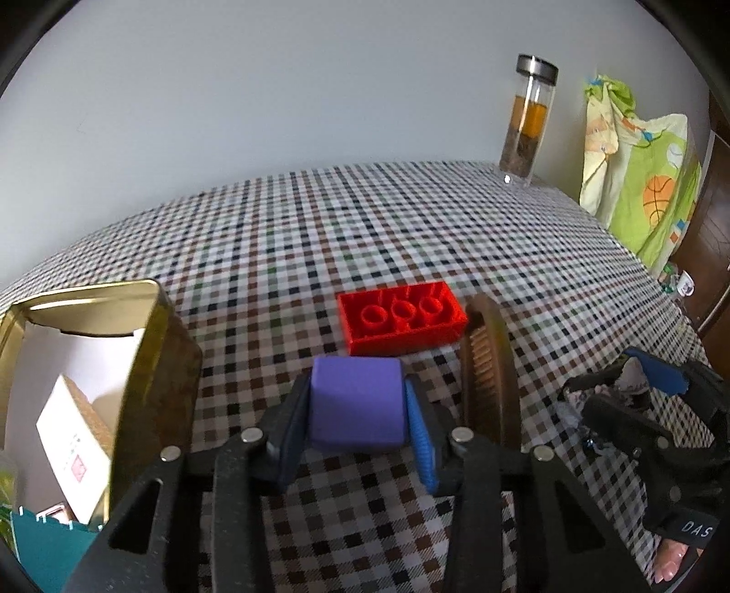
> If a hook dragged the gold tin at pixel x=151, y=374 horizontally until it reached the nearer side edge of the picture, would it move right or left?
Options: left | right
left
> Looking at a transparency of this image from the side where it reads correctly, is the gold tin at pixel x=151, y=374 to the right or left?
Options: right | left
left
